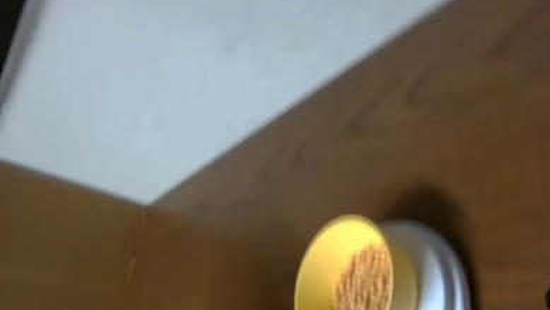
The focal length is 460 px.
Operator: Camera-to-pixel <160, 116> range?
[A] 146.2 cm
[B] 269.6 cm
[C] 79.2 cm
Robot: C
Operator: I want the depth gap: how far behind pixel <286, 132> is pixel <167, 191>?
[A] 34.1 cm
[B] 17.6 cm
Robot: A
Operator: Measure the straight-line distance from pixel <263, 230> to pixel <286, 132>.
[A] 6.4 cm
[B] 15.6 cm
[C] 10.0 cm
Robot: B
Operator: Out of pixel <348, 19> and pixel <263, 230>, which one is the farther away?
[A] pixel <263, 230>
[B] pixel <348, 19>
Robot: A
